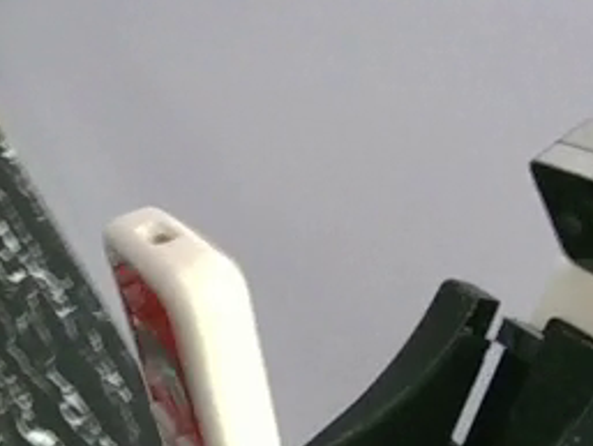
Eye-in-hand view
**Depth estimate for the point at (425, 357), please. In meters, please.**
0.29 metres

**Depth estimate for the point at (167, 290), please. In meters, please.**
0.18 metres

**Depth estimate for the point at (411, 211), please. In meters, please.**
0.79 metres

